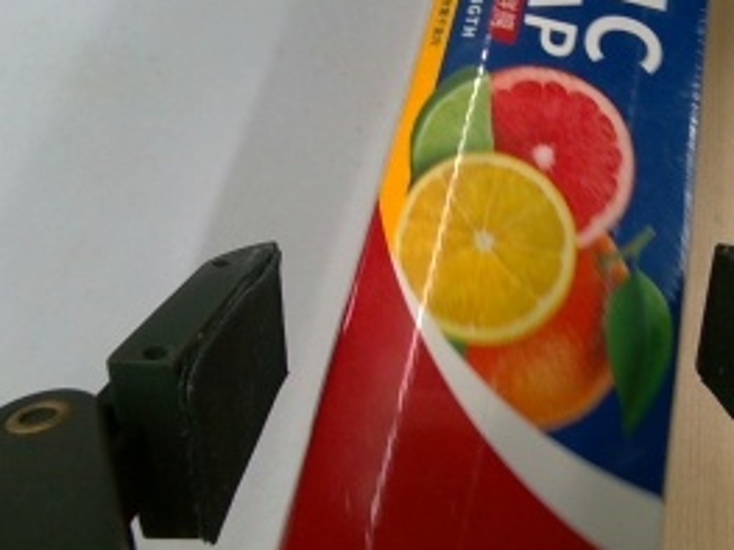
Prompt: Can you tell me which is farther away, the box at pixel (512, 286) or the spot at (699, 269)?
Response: Probably the spot at (699, 269).

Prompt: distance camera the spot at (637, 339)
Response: Maybe 89 mm.

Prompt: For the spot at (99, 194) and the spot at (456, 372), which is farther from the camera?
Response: That would be the spot at (99, 194).

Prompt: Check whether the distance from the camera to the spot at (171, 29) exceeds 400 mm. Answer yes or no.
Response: no

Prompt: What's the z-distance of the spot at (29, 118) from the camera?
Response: Looks like 229 mm.

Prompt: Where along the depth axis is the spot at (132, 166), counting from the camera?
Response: It's roughly 222 mm from the lens.

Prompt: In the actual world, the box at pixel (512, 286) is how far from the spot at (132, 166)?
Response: approx 171 mm

